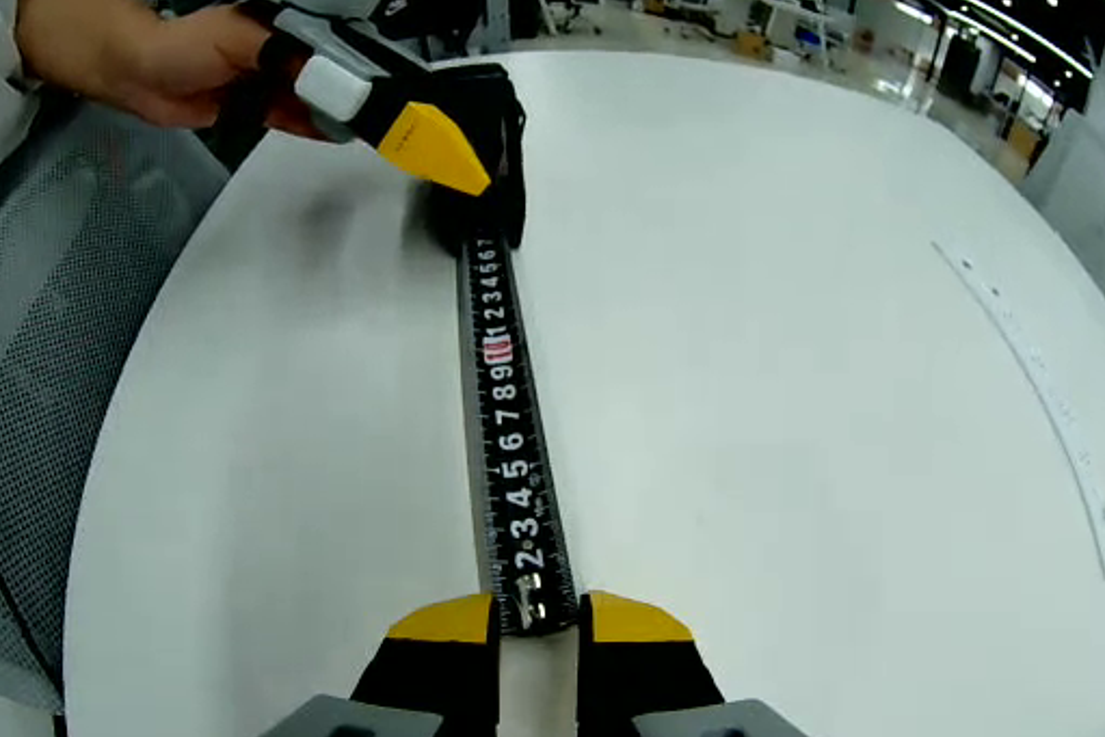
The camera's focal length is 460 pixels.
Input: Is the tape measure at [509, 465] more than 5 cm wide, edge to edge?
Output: nope
